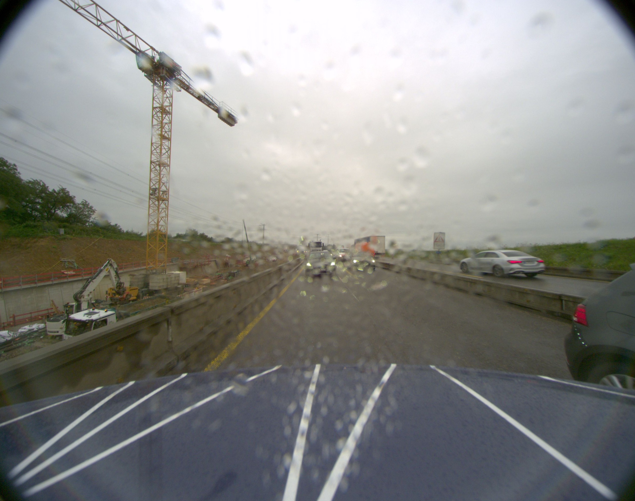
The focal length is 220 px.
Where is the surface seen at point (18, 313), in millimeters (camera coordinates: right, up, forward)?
(-33487, -6728, 24857)

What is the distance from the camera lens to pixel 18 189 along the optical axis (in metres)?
40.9

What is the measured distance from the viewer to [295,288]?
10.1m

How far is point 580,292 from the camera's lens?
213 cm

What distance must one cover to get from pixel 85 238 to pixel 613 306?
204 ft

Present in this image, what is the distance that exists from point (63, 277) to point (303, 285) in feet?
133

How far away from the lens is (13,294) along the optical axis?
972 inches

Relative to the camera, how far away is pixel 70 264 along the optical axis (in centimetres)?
3423

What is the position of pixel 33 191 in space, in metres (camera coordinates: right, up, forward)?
(-56.12, 12.11, 43.92)

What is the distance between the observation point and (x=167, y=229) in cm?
3238

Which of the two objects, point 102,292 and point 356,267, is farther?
point 102,292

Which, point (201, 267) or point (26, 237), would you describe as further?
point (201, 267)

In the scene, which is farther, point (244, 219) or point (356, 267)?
point (244, 219)

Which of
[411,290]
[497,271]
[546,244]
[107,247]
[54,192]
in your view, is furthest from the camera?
[54,192]

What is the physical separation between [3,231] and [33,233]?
380 cm

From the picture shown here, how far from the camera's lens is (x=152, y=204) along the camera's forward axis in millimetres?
31234

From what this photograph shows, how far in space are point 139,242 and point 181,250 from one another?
11.8 meters

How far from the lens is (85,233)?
4438cm

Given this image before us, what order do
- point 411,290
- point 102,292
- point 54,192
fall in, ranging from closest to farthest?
point 411,290, point 102,292, point 54,192

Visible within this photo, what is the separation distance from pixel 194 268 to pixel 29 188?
31843mm

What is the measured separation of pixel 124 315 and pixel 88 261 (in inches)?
1179

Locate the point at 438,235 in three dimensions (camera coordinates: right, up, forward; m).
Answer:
(14.33, 2.10, 26.57)

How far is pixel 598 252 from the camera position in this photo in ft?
54.7
